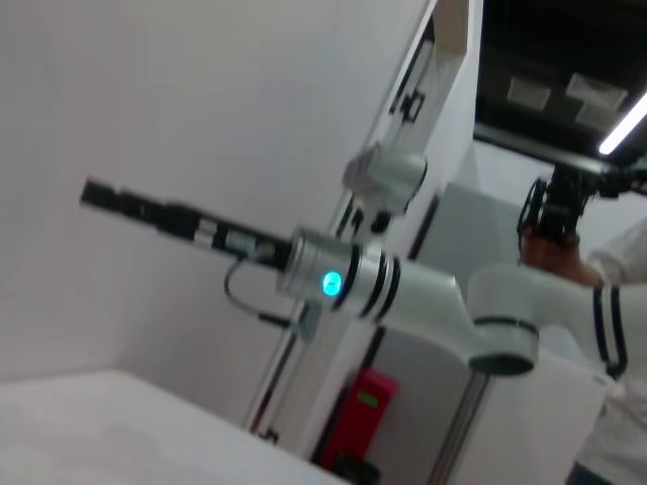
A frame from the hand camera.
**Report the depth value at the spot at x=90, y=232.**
It's 59.1 cm away.

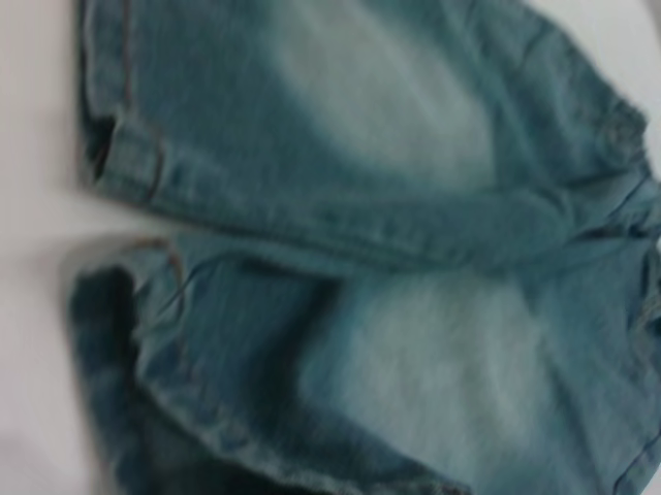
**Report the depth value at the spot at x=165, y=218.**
It's 19.9 cm away.

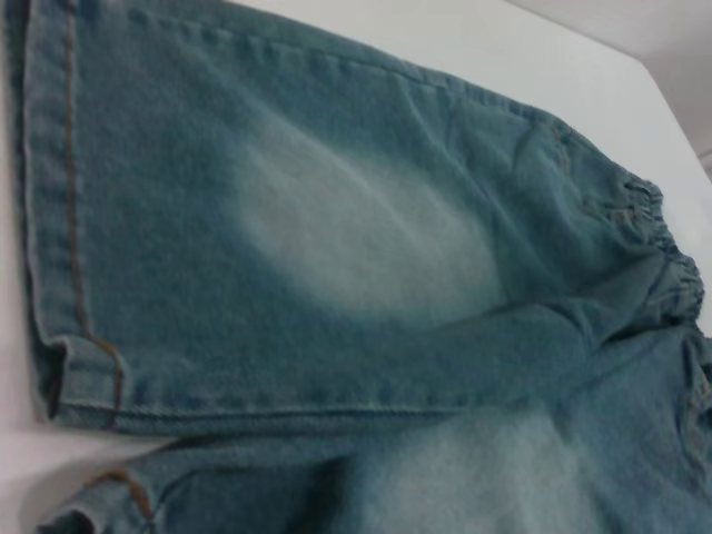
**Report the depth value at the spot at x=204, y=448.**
It's 19.7 cm away.

